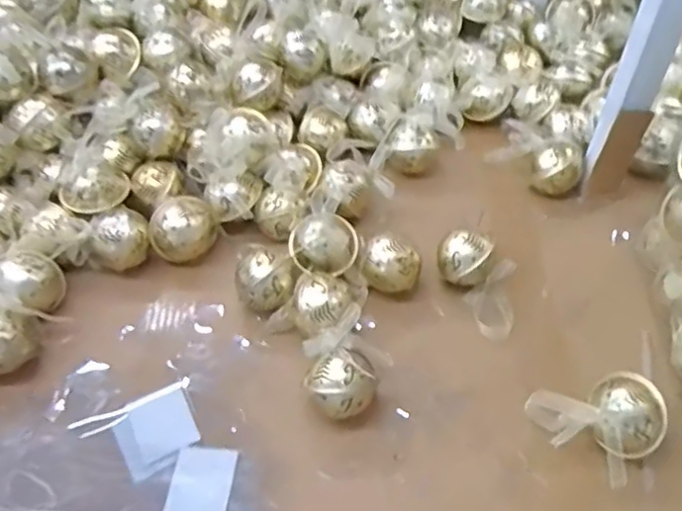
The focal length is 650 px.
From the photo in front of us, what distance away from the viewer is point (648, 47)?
524mm

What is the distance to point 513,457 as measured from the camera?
1.619 ft

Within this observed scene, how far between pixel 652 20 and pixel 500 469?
0.378 m

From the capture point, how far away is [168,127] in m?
0.664

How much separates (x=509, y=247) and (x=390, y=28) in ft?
0.947

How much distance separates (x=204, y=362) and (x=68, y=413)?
11.3 cm

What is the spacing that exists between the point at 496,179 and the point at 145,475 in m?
0.446

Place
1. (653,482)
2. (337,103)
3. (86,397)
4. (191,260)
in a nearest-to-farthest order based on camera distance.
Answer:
1. (653,482)
2. (86,397)
3. (191,260)
4. (337,103)

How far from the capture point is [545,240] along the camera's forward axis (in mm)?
646

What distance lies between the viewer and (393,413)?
0.523 meters

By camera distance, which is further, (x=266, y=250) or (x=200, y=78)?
(x=200, y=78)

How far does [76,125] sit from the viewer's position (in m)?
0.673

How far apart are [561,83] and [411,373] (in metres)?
0.410

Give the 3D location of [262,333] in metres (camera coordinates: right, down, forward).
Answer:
(-0.070, 0.071, 0.592)

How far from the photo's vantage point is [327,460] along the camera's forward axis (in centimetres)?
50.1

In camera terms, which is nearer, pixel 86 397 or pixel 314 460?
pixel 314 460

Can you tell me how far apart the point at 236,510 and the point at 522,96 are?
51.6cm

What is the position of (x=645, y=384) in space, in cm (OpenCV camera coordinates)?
(23.3, 9.9, 48.1)

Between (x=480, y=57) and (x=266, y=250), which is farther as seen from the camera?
(x=480, y=57)

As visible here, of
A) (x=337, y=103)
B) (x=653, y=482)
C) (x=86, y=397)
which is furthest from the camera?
(x=337, y=103)

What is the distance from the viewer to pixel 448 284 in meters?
0.604

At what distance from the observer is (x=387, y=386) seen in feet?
1.765

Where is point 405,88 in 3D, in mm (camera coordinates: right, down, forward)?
(75, -192, 737)
